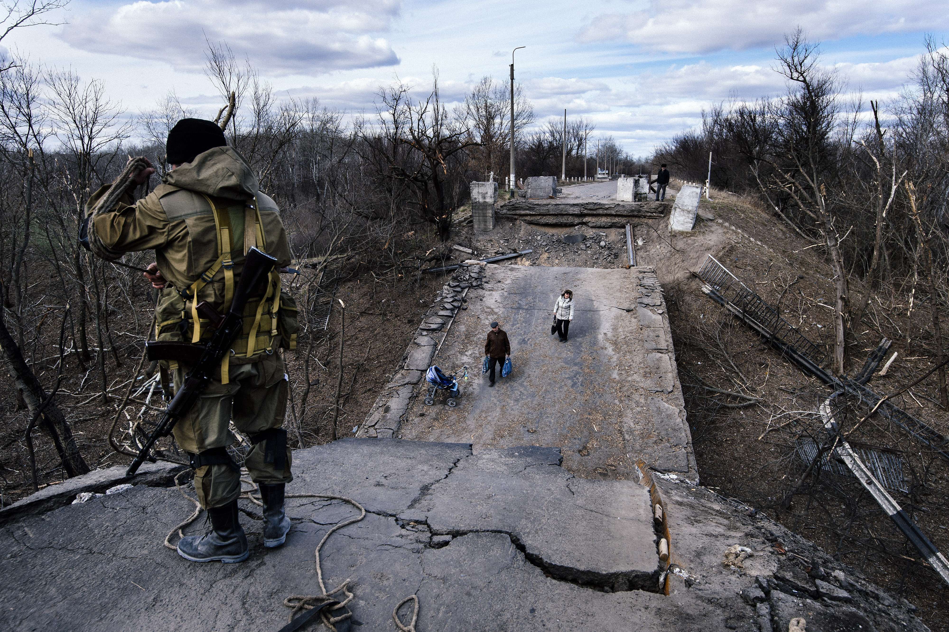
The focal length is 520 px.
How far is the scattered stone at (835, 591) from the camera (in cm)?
242.4
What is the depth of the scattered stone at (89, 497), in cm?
307.8
